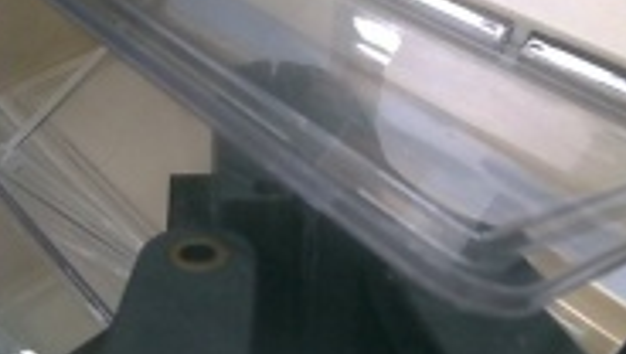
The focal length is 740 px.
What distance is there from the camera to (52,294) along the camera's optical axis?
1.264 feet

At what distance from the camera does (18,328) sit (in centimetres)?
36.9

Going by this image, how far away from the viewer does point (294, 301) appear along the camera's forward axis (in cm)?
8.4

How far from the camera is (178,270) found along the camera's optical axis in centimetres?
6.9

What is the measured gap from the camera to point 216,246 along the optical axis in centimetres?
7.2

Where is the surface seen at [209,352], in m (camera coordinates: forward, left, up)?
(0.059, 0.008, -0.014)

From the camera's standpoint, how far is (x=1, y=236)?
1.141ft

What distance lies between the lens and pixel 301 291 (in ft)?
0.27

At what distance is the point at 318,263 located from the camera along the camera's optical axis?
82mm

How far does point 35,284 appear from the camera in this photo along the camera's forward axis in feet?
1.25
